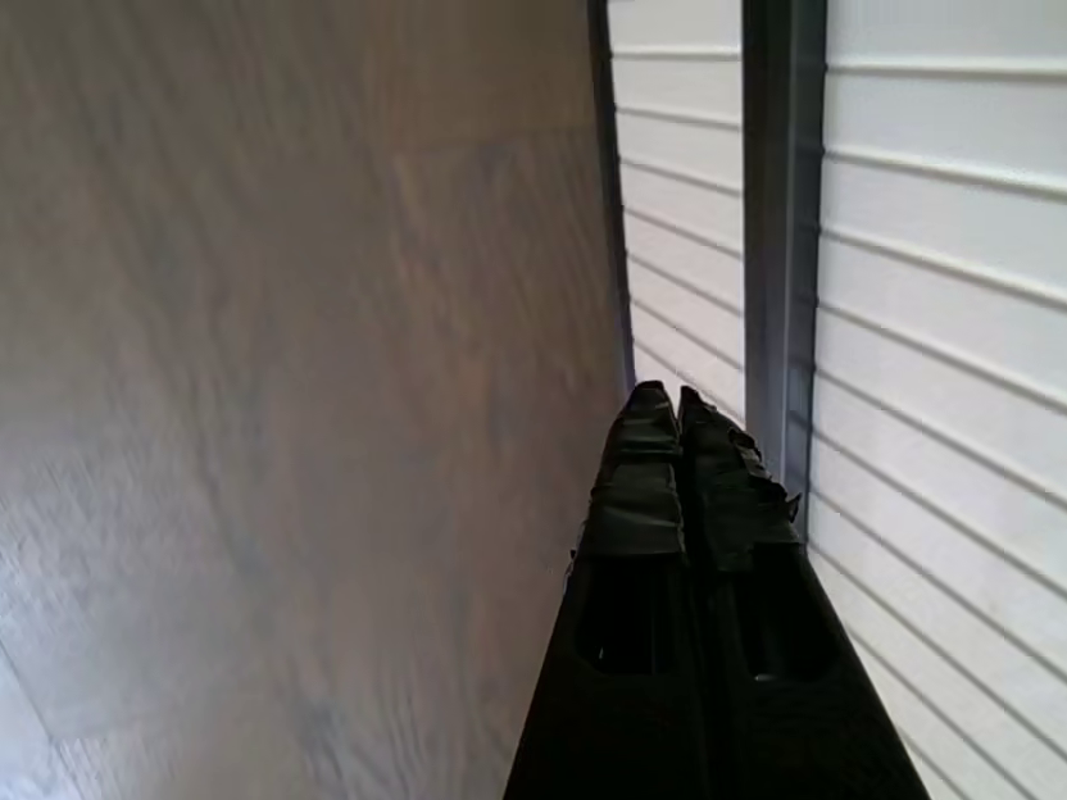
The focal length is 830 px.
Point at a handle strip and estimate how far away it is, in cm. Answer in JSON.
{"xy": [785, 191], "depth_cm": 22.7}
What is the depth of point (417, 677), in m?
0.584
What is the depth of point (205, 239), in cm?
41.9
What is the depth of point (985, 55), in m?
0.168
